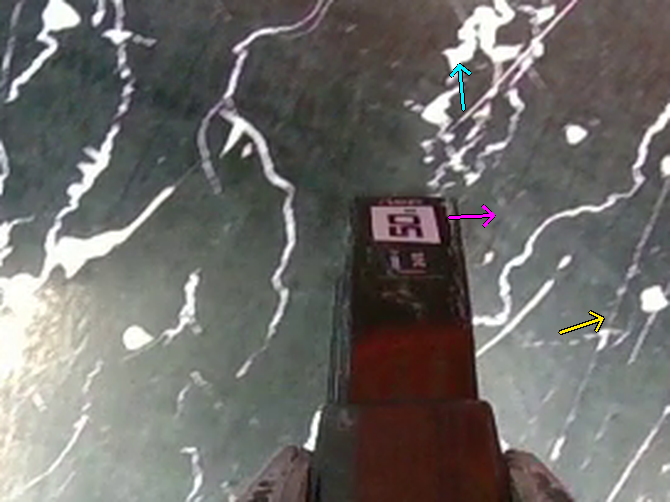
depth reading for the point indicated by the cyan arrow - 25.5 cm
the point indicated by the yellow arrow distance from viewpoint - 25.2 cm
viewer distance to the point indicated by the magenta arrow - 25.3 cm
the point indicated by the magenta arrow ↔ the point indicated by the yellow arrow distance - 4.0 cm
